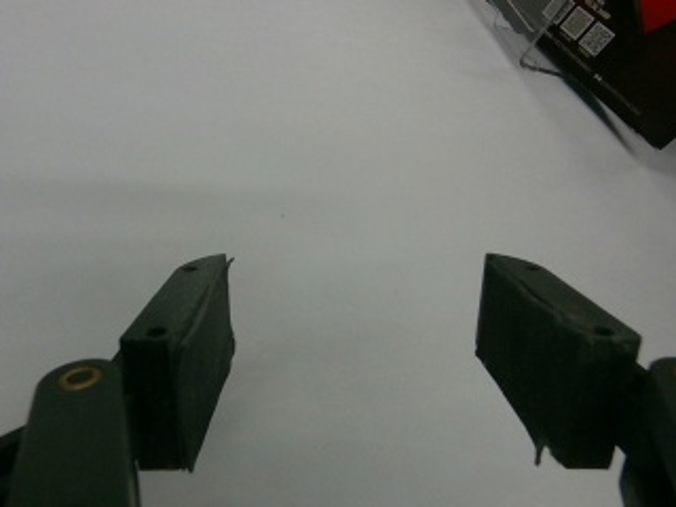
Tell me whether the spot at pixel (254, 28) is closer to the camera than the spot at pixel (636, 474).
no
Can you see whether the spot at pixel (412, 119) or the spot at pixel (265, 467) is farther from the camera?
the spot at pixel (412, 119)
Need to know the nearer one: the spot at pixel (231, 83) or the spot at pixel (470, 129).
the spot at pixel (231, 83)
